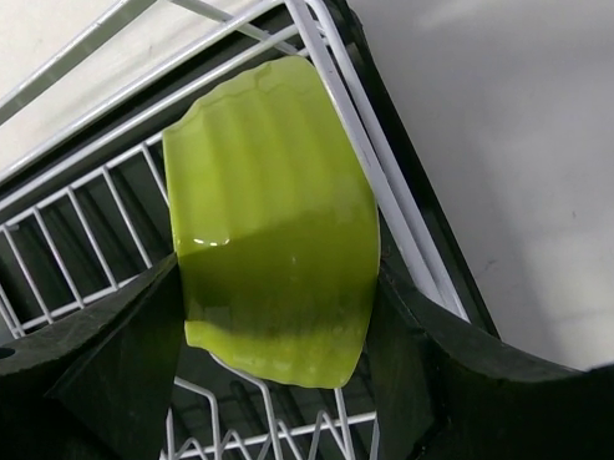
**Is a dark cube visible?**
No

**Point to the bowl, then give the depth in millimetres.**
(270,222), 124 mm

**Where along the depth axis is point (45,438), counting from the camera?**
65 mm from the camera.

